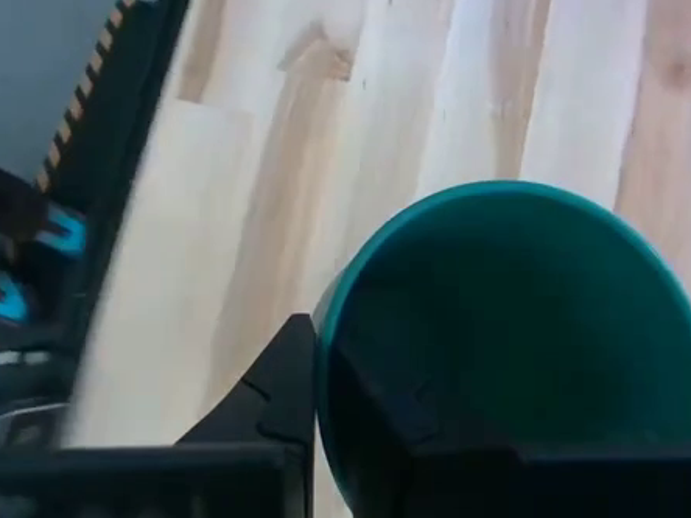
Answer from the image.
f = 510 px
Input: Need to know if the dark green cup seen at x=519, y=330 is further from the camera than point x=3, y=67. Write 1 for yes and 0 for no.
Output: 0
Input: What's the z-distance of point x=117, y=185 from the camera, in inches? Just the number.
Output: 9.8
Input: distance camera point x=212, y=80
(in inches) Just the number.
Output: 10.3
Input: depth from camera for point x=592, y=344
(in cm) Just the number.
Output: 12.7
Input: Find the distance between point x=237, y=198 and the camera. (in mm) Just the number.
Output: 250
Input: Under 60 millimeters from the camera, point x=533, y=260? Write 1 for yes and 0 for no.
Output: 0
